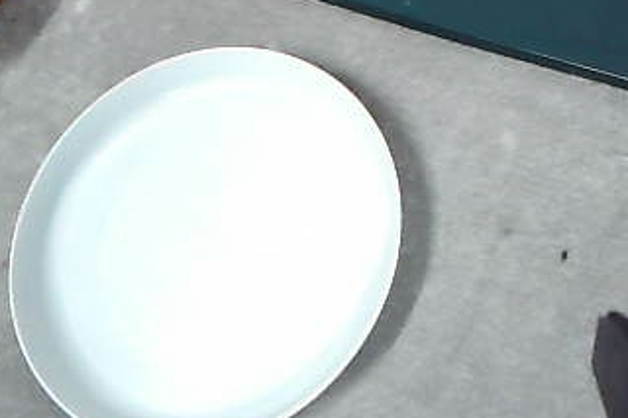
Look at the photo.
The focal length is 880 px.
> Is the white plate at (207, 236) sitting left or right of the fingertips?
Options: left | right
left
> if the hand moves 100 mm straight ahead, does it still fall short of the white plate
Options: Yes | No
Yes
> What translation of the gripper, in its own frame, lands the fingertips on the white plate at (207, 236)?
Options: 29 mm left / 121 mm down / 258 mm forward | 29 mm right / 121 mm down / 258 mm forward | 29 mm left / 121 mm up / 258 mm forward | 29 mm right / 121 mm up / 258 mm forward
29 mm left / 121 mm down / 258 mm forward
